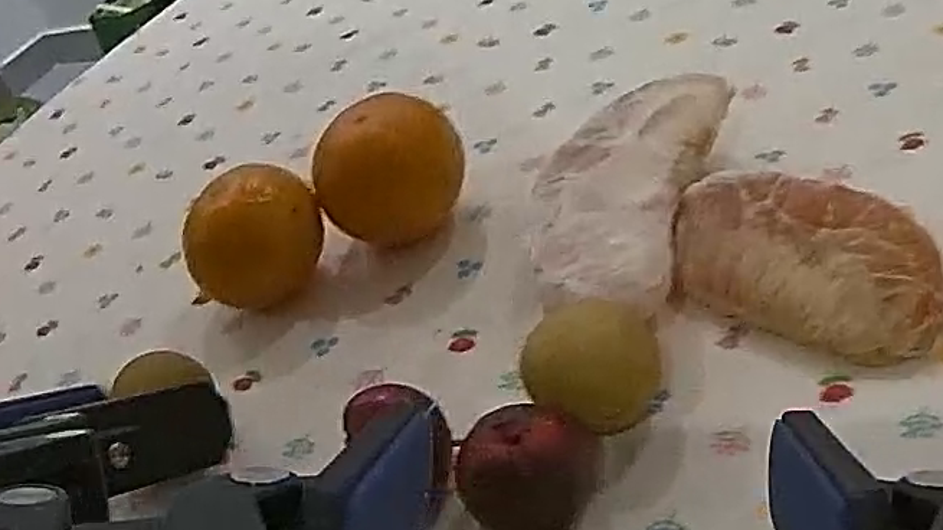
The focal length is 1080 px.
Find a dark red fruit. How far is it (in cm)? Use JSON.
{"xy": [527, 468], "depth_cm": 18.9}
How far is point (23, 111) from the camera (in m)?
2.408
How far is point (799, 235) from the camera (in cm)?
22.7
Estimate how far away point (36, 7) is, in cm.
256.7
